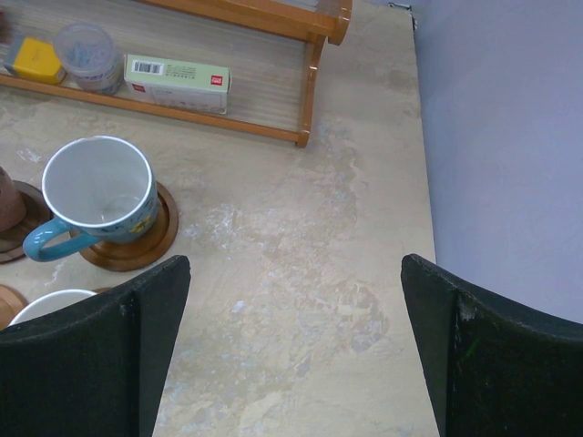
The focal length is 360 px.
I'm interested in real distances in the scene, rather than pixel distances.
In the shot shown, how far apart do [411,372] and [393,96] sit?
1.260ft

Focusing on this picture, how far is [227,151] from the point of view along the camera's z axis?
44.5 cm

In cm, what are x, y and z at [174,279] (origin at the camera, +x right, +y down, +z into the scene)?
(-4.6, 2.1, 13.3)

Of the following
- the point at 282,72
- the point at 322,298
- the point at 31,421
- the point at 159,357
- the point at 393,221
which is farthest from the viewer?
the point at 282,72

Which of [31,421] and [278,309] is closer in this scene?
[31,421]

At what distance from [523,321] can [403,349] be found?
37.5 cm

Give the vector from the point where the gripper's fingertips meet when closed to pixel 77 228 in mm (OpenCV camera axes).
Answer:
(-174, -12, 133)

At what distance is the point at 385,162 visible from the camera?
1.620 feet

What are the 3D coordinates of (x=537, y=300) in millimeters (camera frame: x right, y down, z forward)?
(237, 76, 348)

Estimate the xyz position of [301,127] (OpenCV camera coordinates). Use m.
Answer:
(0.005, -0.118, 0.437)

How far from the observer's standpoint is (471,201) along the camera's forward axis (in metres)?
0.453

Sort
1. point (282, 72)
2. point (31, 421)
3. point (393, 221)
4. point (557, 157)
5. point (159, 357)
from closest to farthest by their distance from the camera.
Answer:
1. point (31, 421)
2. point (159, 357)
3. point (557, 157)
4. point (393, 221)
5. point (282, 72)

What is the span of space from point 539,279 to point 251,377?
308mm

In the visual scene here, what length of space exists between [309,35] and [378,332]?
0.393m

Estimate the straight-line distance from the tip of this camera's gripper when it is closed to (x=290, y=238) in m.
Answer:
0.281

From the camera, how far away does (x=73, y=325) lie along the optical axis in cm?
7.7

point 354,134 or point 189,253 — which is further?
point 354,134

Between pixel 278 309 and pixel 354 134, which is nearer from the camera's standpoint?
pixel 278 309

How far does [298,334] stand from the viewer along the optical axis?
1.308ft

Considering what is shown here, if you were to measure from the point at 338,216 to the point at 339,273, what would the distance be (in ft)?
0.239

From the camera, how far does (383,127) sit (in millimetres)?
512

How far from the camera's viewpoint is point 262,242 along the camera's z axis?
42.1cm

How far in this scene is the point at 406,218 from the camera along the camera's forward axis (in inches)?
18.71

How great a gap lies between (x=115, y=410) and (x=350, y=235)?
0.377m

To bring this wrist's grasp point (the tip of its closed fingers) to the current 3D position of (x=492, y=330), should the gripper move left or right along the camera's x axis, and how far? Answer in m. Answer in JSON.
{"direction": "right", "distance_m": 0.045}

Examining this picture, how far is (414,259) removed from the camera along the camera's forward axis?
0.136 meters

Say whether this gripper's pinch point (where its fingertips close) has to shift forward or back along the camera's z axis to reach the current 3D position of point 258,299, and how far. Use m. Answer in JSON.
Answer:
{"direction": "forward", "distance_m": 0.251}
